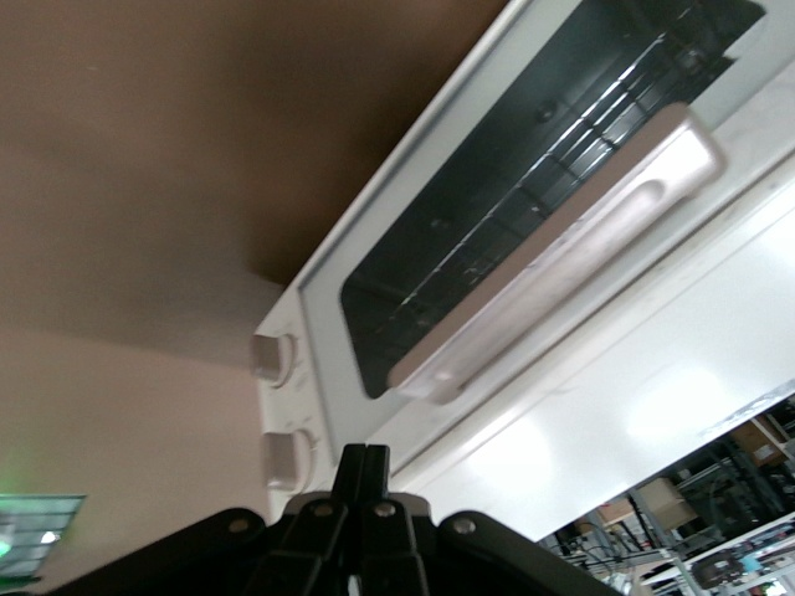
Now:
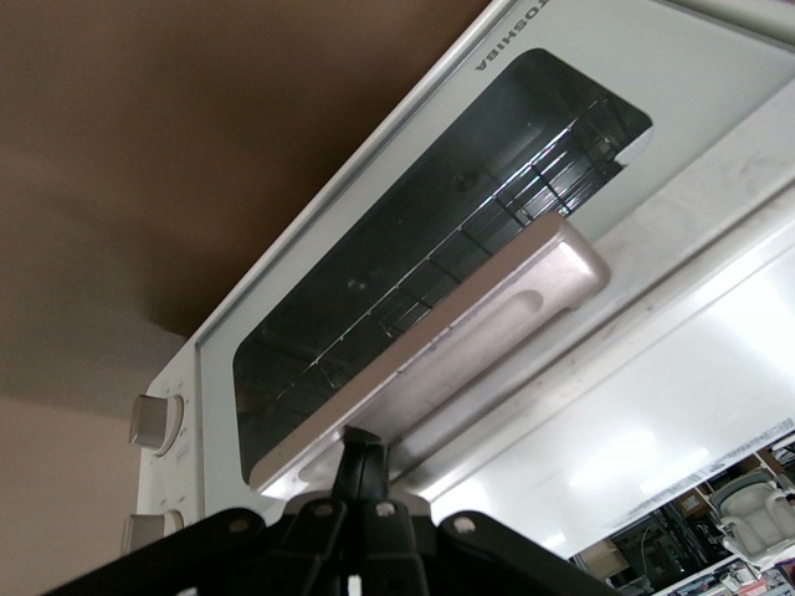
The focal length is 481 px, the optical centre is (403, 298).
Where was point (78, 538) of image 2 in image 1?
[194, 478]
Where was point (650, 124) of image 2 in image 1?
[761, 15]
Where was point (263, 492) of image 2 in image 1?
[403, 390]
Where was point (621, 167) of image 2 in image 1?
[731, 61]
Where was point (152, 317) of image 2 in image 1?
[253, 268]
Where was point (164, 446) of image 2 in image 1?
[281, 378]
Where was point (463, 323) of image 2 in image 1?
[591, 215]
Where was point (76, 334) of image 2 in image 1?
[190, 287]
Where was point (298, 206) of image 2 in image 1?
[383, 152]
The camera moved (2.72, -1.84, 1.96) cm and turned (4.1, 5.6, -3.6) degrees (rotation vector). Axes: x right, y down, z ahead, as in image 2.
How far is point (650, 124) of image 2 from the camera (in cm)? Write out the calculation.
Same point in image 1: (761, 15)
Lens distortion: small
Corrected for the turn = (761, 15) rotated by (-4.1, -5.6, 3.6) degrees = (696, 95)
Parallax in x = 696 − 650 = 46 px
Pixels from centre = 696 − 403 = 293 px
Depth = (focal length × move right − pixels from centre × move ahead) / parallax = (481 × 2.72 − 293 × 1.96) / 46 = (1308.32 − 574.28) / 46 = 734.04 / 46 = 16.0 cm
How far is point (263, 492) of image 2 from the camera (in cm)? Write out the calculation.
Same point in image 1: (403, 390)
Lens distortion: small
Corrected for the turn = (403, 390) rotated by (-4.1, -5.6, 3.6) degrees = (348, 425)
Parallax in x = 348 − 263 = 85 px
Pixels from centre = 348 − 403 = -55 px
Depth = (focal length × move right − pixels from centre × move ahead) / parallax = (481 × 2.72 − (-55) × 1.96) / 85 = (1308.32 − (-107.8)) / 85 = 1416.12 / 85 = 16.7 cm
